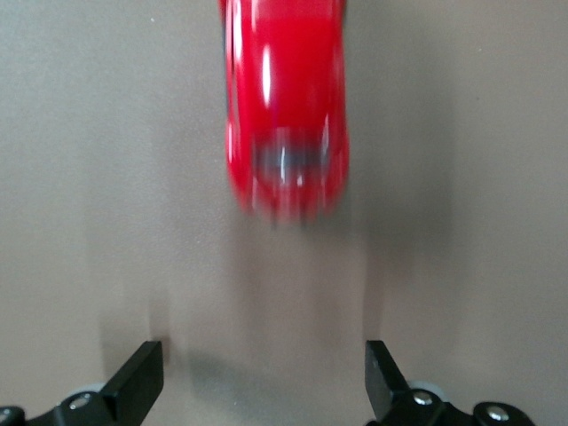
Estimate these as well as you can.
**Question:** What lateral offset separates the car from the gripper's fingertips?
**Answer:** right by 11mm

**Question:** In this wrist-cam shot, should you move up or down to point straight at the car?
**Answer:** up

